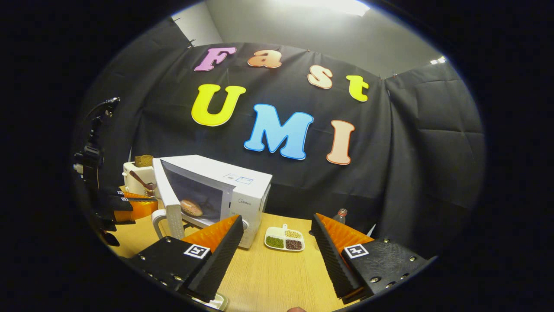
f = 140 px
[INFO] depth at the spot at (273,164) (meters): 0.744
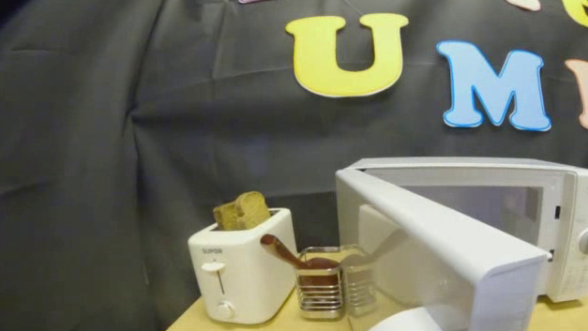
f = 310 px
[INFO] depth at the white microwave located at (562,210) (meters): 0.328
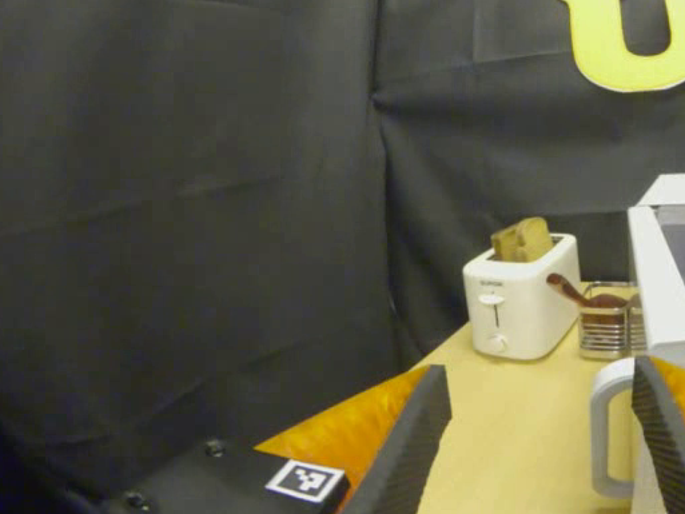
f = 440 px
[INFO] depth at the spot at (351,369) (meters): 1.013
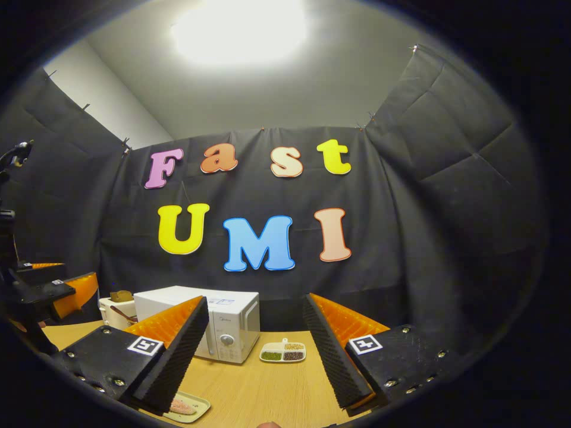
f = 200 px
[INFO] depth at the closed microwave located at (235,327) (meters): 0.412
